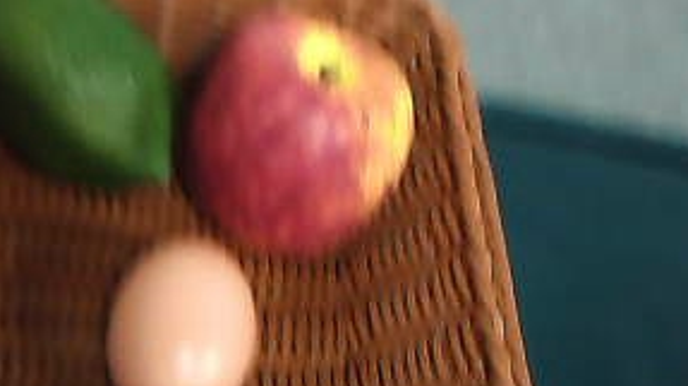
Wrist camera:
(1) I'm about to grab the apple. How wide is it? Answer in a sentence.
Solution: To grasp the apple, the gripper must open about 6.9cm.
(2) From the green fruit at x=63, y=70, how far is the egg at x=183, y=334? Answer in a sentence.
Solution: The Euclidean distance from the green fruit to the egg measures 8.6cm.
